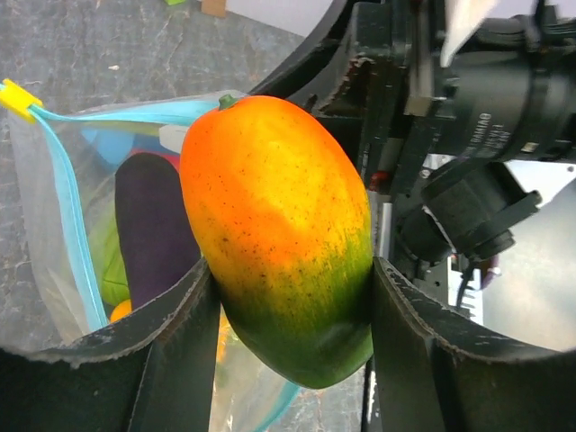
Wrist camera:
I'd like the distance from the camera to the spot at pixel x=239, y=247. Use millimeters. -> Its depth is about 111 millimeters.
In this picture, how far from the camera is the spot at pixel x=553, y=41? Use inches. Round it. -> Depth: 5 inches.
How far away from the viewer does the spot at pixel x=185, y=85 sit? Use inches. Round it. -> About 18 inches from the camera.
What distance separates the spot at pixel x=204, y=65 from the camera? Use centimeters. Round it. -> Its depth is about 47 centimeters.
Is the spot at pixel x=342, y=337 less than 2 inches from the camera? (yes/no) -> No
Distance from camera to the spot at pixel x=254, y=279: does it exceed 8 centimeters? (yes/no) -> Yes
